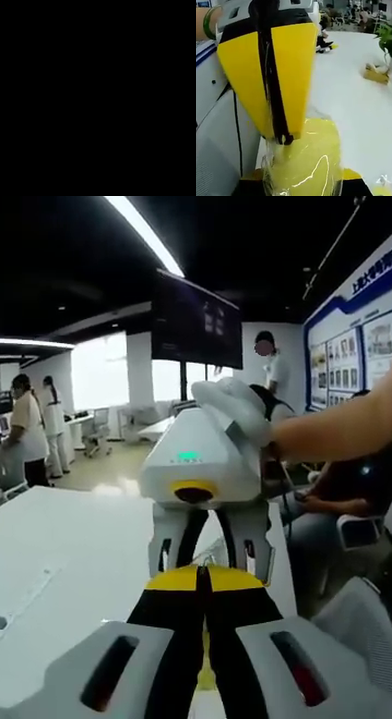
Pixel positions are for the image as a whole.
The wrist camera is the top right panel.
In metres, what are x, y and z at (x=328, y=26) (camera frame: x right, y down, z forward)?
(1.371, -2.943, 4.848)

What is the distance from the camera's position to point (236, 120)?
375 millimetres

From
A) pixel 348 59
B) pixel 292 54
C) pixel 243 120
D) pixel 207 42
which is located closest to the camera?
pixel 292 54

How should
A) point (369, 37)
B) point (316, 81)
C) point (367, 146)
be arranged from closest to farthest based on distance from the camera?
1. point (367, 146)
2. point (316, 81)
3. point (369, 37)

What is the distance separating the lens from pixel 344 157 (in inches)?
12.90

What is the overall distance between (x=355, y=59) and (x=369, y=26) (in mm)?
5131

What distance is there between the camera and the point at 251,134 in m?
0.407

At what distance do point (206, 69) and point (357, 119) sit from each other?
6.209 feet

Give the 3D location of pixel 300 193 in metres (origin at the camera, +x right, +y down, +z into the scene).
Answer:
(0.003, 0.054, 0.063)

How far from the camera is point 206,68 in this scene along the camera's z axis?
1547 millimetres

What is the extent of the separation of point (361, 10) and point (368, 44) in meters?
4.796

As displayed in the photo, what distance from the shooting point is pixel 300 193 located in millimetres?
63

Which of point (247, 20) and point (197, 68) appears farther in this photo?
point (197, 68)

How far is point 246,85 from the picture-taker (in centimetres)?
5.1

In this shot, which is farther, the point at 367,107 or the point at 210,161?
the point at 367,107

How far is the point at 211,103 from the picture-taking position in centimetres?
168.1

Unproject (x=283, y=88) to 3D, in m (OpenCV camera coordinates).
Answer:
(-0.004, -0.003, 0.049)

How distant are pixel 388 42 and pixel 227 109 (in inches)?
28.79

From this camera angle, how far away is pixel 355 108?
468 millimetres

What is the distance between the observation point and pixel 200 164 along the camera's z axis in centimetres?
23.2

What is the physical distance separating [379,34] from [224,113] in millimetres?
781

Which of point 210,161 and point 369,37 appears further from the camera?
point 369,37

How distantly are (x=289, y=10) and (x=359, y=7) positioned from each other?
19.934ft
